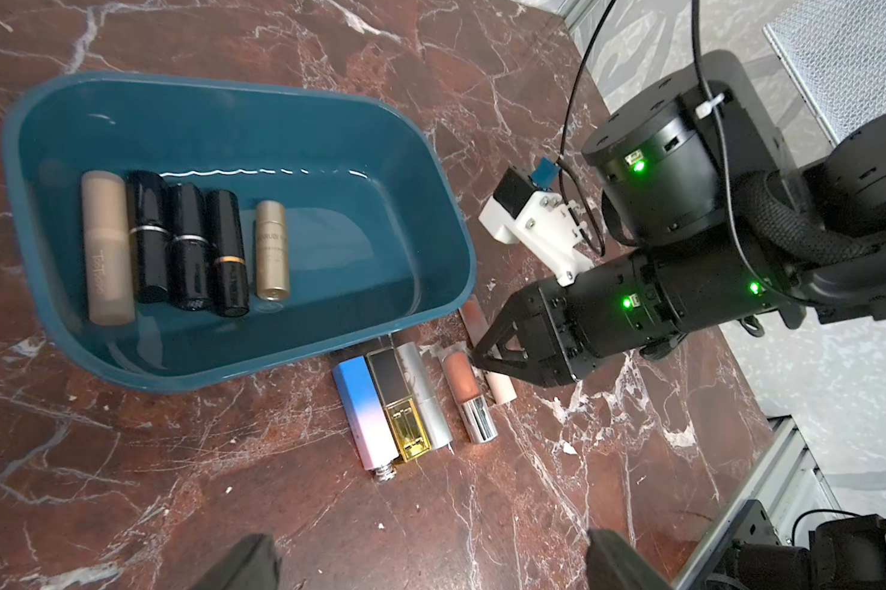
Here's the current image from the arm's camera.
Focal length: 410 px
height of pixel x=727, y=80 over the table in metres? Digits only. 0.234
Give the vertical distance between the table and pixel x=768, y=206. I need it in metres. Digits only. 0.222
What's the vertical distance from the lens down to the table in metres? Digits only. 0.276
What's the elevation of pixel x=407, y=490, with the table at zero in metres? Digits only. 0.000
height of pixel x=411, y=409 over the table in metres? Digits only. 0.021
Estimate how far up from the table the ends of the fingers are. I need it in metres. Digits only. 0.182
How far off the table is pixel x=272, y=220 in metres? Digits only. 0.022
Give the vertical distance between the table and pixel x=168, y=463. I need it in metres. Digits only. 0.000
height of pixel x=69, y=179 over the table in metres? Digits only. 0.018
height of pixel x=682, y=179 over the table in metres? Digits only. 0.204
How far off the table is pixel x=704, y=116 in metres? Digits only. 0.223
